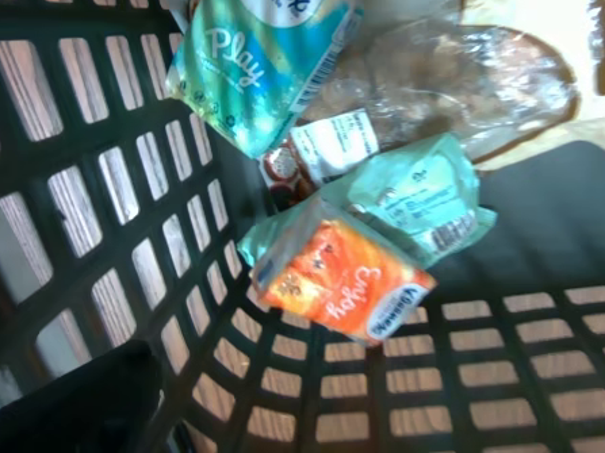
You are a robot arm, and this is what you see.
Input: Suppose the robot picks up the pale green packet at column 410, row 189, then the teal packet at column 275, row 20. Which way does its hand move between the picks, left or right?
[A] right
[B] left
Output: B
Input: To increase the gap between the pale green packet at column 410, row 189 and the teal packet at column 275, row 20 by moving only the pale green packet at column 410, row 189, do I sweep it left or right in the image?
[A] left
[B] right
Output: B
Input: In top-left-origin pixel coordinates, is the y of the pale green packet at column 410, row 189 minus the y of the teal packet at column 275, row 20 negative or positive?
[A] positive
[B] negative
Output: A
